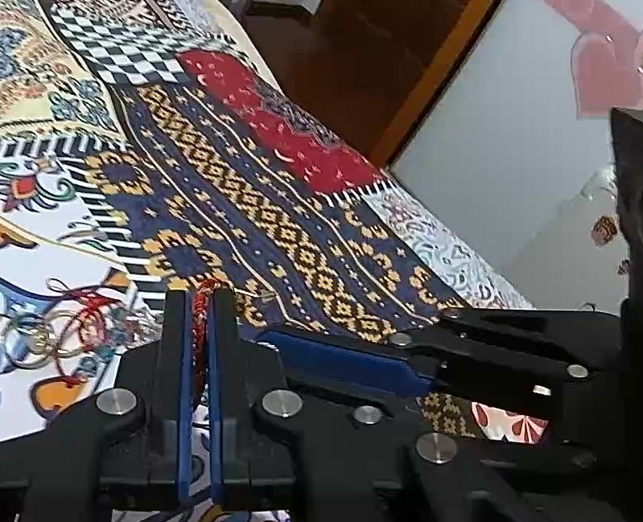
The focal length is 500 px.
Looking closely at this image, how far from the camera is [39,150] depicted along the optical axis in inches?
9.35

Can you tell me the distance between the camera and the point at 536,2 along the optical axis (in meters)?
1.021

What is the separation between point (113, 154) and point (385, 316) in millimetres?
184

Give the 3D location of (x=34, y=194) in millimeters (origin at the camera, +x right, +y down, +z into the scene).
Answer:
(-141, -30, 214)

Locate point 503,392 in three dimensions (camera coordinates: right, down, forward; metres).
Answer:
(0.062, 0.045, 0.155)

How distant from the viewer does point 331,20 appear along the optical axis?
2.076 metres

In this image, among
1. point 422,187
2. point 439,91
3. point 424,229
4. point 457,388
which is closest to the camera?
point 457,388

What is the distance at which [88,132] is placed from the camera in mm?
267

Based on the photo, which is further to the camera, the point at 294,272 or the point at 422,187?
the point at 422,187

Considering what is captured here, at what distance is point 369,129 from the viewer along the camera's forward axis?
1.833 metres

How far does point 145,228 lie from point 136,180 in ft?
0.146

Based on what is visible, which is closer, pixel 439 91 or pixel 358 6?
pixel 439 91

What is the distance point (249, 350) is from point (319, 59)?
213.0cm

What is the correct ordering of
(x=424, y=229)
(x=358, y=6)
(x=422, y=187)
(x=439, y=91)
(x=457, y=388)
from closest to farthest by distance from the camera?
(x=457, y=388) < (x=424, y=229) < (x=439, y=91) < (x=422, y=187) < (x=358, y=6)

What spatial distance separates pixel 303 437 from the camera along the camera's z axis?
3.05 inches

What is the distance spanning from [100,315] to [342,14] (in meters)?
2.158

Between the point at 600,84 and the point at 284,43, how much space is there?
1.409 metres

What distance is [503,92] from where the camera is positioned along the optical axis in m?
1.159

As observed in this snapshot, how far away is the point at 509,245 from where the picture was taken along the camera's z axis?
4.154ft

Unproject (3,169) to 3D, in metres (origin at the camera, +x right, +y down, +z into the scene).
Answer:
(-0.164, -0.044, 0.216)

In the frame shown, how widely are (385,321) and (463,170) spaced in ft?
3.677

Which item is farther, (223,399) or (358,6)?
(358,6)

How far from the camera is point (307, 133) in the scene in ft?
1.297
